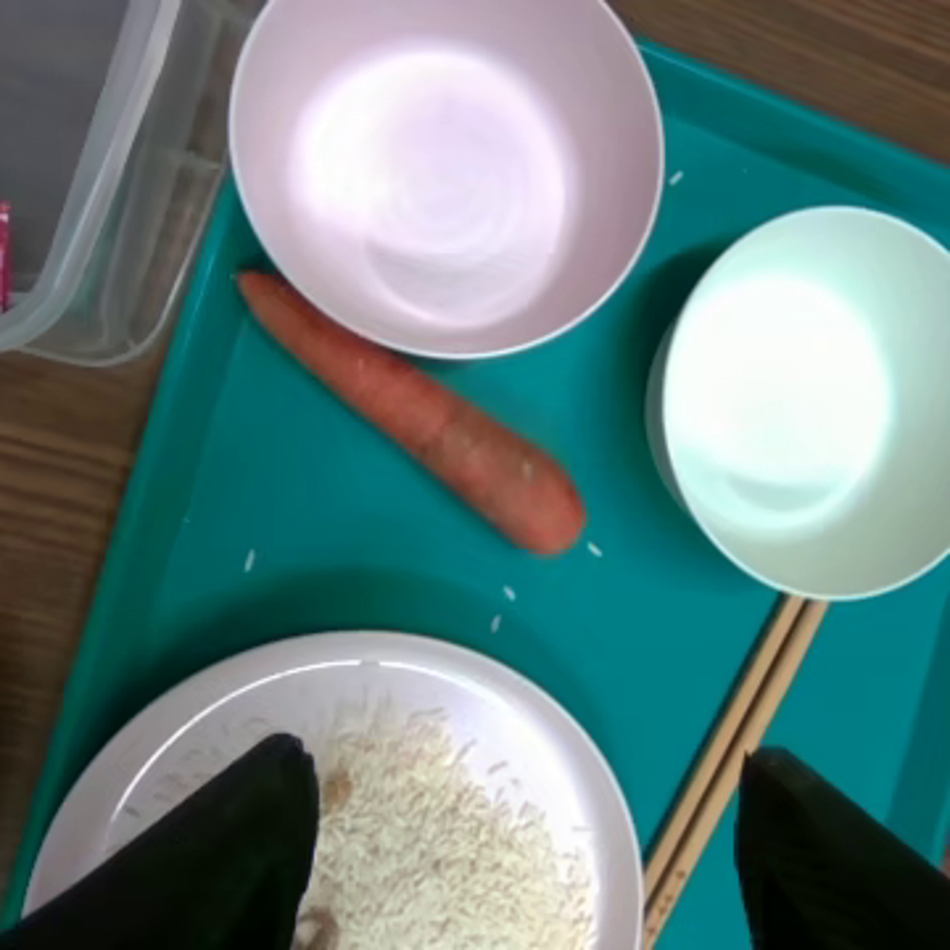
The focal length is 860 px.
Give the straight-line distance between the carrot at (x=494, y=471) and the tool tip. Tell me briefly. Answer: The carrot at (x=494, y=471) is located 169 millimetres from the end effector's fingertips.
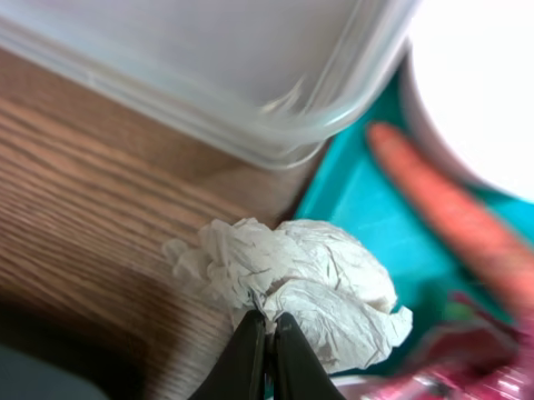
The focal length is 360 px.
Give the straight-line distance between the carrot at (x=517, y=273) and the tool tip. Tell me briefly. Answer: The carrot at (x=517, y=273) is located 117 millimetres from the end effector's fingertips.
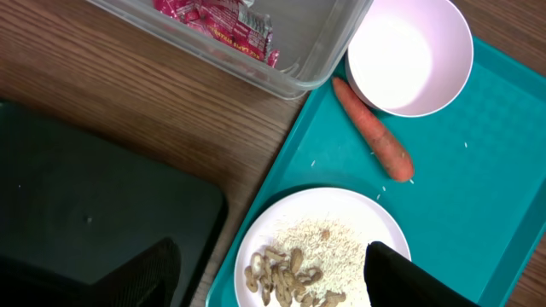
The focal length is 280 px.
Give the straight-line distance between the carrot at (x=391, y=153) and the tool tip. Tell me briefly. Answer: The carrot at (x=391, y=153) is located 222 millimetres from the end effector's fingertips.
